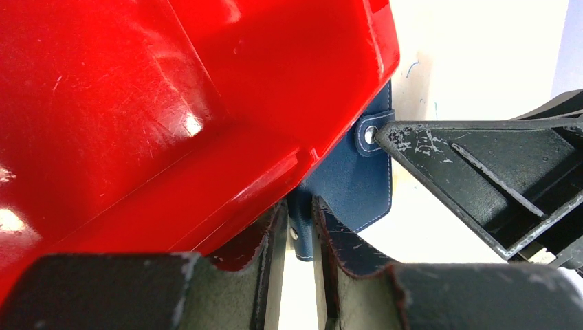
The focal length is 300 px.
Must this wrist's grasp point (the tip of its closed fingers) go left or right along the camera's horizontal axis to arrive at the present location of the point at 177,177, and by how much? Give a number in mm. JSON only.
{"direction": "left", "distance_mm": 45}

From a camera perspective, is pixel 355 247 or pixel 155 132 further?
pixel 155 132

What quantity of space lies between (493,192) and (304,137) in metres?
0.098

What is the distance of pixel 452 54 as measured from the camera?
0.770 ft

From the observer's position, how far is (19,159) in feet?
0.292

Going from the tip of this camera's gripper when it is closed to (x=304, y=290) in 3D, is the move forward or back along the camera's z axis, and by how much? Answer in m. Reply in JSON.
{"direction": "forward", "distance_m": 0.023}

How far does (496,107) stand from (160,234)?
0.349 m

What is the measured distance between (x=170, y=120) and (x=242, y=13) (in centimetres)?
4.7

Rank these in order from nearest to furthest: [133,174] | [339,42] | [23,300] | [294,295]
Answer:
[23,300] < [339,42] < [133,174] < [294,295]

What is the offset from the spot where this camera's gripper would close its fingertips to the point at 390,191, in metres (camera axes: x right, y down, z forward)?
(0.059, -0.003, 0.035)

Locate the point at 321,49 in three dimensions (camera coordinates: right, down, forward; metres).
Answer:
(0.008, -0.036, 0.091)

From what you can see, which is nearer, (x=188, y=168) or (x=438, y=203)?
(x=188, y=168)

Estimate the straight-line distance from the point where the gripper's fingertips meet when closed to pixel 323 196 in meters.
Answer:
0.015

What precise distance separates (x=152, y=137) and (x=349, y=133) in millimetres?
92

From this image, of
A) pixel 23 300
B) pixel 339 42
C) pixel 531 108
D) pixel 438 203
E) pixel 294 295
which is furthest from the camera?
pixel 531 108

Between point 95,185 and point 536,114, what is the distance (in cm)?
22.2

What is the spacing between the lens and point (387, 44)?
9.4 cm

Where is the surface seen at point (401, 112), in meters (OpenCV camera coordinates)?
(0.072, -0.036, 0.204)

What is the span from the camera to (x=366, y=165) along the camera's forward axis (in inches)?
6.53

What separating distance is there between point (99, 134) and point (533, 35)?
1.483 feet

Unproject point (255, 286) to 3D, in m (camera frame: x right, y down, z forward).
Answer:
(-0.011, 0.032, 0.078)

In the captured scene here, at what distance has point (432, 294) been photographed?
0.033 meters

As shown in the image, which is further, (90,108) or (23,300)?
(90,108)

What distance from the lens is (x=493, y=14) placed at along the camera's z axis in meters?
0.273

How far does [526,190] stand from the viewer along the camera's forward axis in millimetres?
134

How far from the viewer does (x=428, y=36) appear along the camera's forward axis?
0.210 meters

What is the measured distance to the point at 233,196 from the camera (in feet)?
0.314
